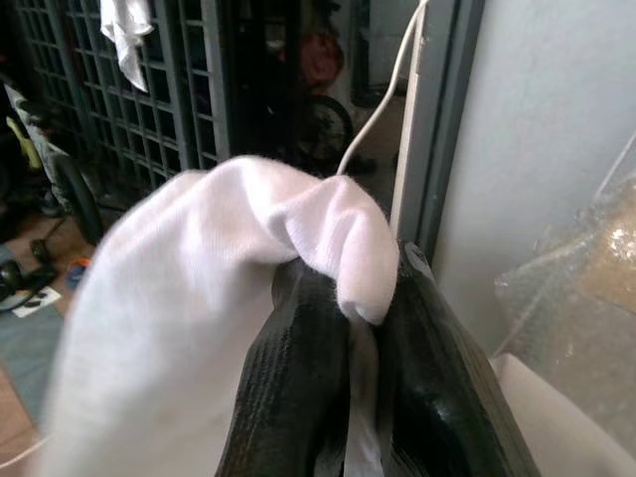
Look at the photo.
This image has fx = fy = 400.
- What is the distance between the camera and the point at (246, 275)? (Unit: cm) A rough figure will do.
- Estimated at 8 centimeters.
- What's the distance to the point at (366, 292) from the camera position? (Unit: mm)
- About 63 millimeters.
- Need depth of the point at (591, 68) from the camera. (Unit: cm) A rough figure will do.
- Around 59 centimeters.
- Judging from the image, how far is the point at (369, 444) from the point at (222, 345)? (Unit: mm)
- That's roughly 43 millimeters.
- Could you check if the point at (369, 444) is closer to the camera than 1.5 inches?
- no
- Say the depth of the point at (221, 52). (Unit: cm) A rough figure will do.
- It's roughly 112 centimeters from the lens.
